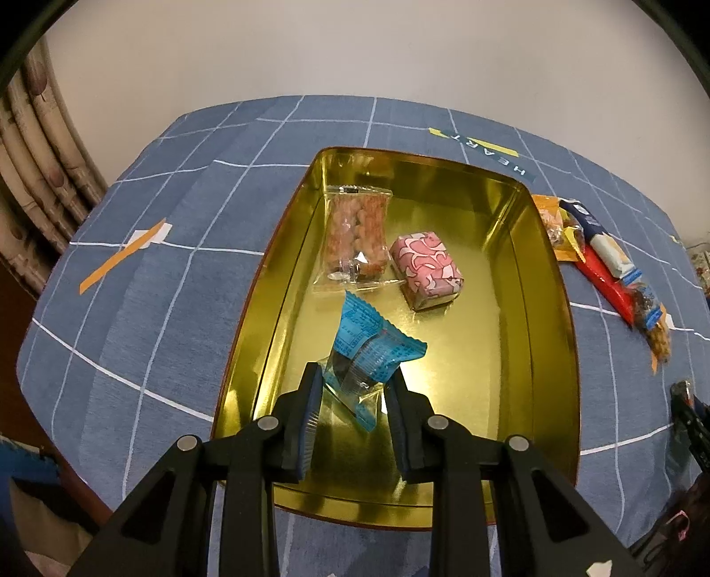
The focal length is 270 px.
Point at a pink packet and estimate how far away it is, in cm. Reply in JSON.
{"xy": [428, 263], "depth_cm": 16.8}
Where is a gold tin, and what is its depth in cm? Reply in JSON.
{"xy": [550, 337], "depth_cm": 14.0}
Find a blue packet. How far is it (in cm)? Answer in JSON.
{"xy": [370, 350], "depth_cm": 10.8}
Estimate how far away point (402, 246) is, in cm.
17.7
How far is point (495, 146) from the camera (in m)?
0.31
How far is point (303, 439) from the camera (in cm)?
7.5
